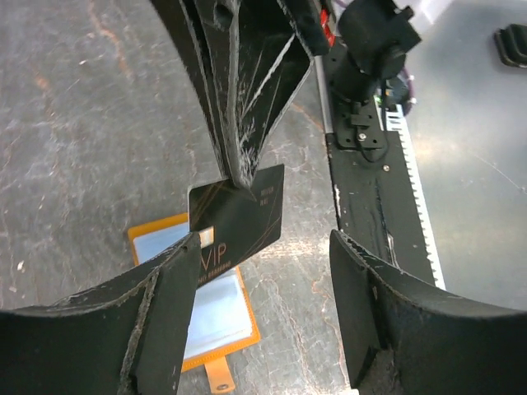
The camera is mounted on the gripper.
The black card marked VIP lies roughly 1.2 inches from the fingertips.
